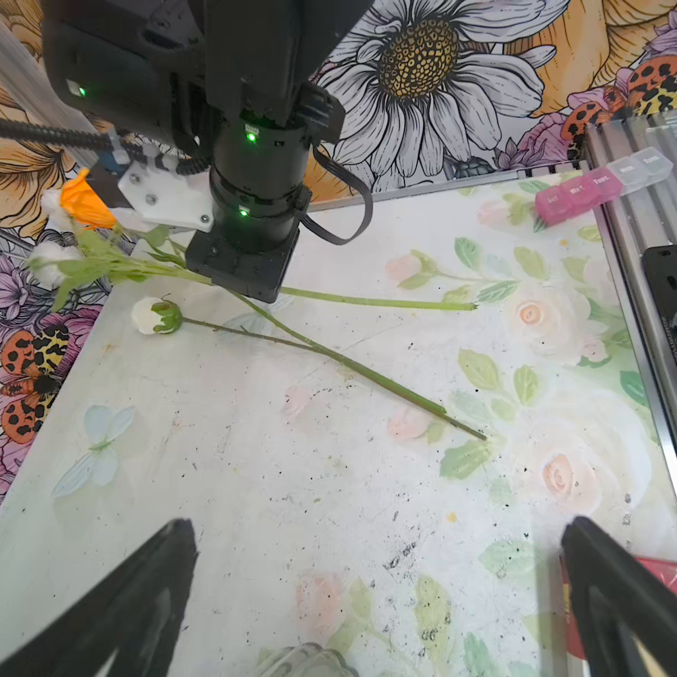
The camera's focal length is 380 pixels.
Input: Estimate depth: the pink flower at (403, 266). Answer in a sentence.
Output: I'd estimate 18.8 inches.
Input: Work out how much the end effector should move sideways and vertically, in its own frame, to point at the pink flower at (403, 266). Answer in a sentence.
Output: It's 1.4 inches right and 2.5 inches down.
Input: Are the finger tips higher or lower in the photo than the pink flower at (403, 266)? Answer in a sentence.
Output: In the photo, the finger tips appear lower than the pink flower at (403, 266).
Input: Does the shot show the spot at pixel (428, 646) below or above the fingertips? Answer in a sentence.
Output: In the shot, the spot at pixel (428, 646) is below the fingertips.
